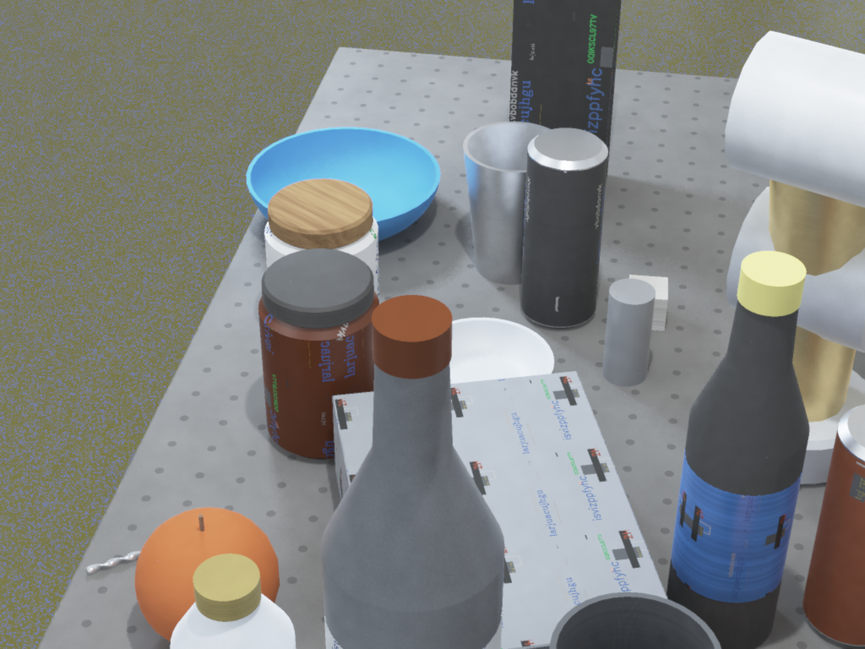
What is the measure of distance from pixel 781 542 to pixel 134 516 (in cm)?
37.9

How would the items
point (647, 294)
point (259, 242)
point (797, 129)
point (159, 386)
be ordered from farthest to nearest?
1. point (159, 386)
2. point (259, 242)
3. point (647, 294)
4. point (797, 129)

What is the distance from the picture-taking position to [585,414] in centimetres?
91.1

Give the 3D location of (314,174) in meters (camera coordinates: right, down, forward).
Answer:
(-0.093, -0.119, 1.229)

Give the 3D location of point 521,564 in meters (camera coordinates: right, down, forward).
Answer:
(0.046, 0.125, 0.811)

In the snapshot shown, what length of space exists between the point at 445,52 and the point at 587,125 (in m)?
2.24

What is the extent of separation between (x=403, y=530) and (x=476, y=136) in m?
0.55

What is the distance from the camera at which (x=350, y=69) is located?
1.41 m

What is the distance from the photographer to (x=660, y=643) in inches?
29.04

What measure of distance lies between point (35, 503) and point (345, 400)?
1.38 meters

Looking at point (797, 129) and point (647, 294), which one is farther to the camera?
point (647, 294)

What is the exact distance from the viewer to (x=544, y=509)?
2.771 feet

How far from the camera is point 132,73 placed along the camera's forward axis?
10.710ft

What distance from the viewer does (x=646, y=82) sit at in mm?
1389

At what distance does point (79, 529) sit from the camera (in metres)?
2.14

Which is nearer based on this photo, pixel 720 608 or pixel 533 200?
pixel 720 608

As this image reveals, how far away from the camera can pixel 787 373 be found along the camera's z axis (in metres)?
0.75

